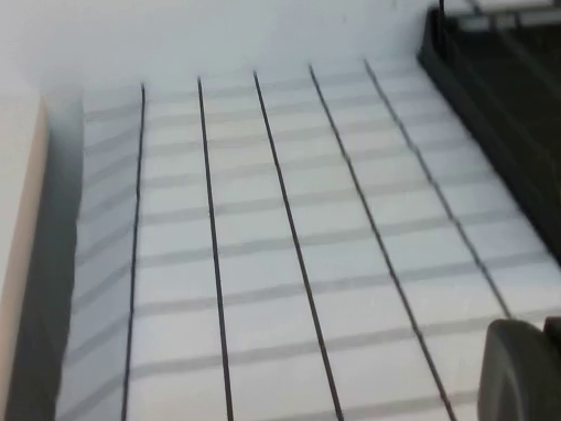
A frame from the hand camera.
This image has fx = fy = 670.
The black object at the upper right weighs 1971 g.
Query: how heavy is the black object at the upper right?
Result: 1971 g
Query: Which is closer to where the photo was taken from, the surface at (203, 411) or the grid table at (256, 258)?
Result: the surface at (203, 411)
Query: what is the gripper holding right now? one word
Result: nothing
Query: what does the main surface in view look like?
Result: It's a flat white surface marked with a grid of black and grey lines.
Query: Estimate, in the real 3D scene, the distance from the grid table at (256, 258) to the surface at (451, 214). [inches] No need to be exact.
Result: 6 inches
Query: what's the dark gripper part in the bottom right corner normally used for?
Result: grasping and picking things up
